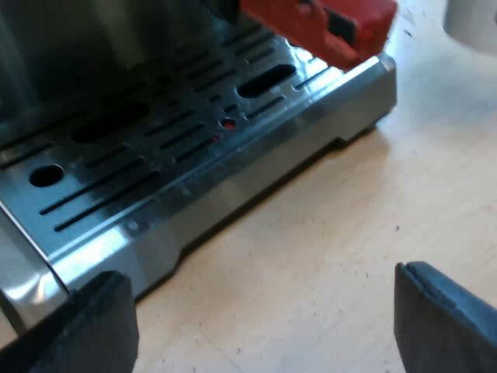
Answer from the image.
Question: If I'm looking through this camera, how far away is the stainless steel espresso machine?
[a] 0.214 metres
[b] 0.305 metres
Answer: [b] 0.305 metres

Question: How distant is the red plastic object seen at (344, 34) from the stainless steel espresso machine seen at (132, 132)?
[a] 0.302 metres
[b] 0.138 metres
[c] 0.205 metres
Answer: [c] 0.205 metres

